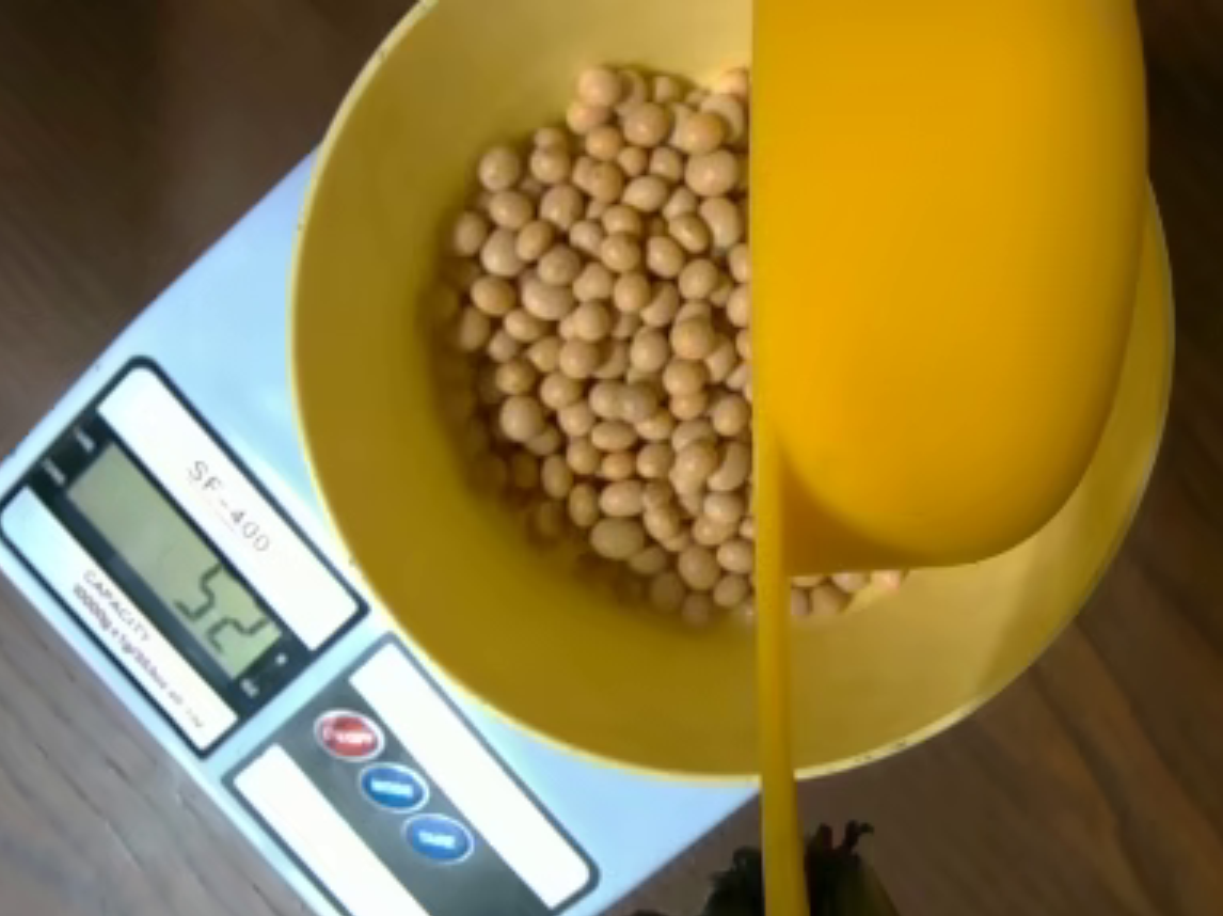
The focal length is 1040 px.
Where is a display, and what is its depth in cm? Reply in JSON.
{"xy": [113, 494], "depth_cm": 21.2}
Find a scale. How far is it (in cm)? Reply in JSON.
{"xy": [446, 834], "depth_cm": 21.9}
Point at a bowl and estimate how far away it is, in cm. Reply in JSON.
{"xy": [619, 683], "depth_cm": 16.4}
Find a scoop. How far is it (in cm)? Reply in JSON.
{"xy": [946, 110], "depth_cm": 9.0}
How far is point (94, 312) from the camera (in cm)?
22.3
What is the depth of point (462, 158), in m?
0.16
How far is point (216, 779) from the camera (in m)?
0.22
